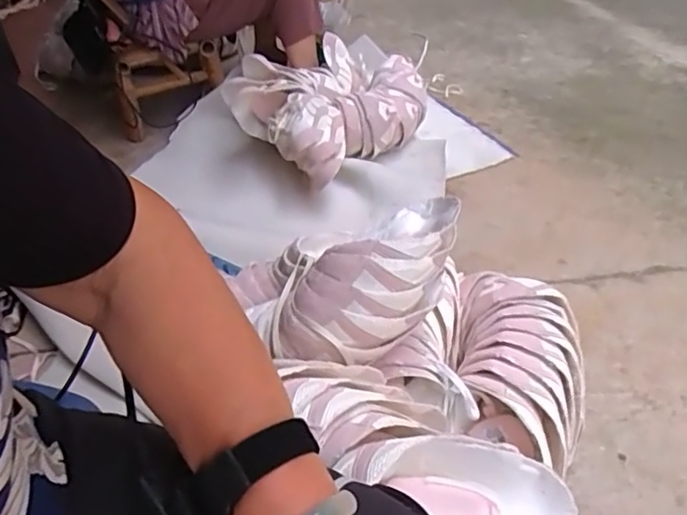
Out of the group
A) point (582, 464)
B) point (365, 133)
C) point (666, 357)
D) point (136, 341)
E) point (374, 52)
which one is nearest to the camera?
point (136, 341)

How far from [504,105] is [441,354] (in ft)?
3.844

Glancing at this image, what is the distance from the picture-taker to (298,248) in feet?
2.821

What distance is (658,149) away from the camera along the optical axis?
1.507 m

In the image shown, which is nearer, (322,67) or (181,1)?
(181,1)

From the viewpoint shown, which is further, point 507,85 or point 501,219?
point 507,85

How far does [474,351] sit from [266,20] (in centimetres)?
115.4

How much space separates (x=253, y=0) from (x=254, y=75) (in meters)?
0.288

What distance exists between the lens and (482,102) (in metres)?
1.827

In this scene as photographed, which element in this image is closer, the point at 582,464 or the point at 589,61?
the point at 582,464

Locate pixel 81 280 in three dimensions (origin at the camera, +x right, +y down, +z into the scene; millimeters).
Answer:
(-138, 12, 305)

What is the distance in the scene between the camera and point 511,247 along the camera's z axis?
3.832 ft

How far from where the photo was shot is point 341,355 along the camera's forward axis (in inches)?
27.15

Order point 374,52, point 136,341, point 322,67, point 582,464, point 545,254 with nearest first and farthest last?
point 136,341 → point 582,464 → point 545,254 → point 322,67 → point 374,52

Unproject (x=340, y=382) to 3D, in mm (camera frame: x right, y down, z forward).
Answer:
(-3, 127, 601)

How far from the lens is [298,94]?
1.334 metres

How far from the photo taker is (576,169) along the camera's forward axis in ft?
4.733

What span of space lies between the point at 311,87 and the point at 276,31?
262 mm

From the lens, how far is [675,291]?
1070 millimetres

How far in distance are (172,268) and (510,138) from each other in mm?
1359

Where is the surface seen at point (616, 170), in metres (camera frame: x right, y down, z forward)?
(0.659, -0.212, 1.434)

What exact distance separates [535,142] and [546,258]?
1.651 feet

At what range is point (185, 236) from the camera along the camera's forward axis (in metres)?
0.331
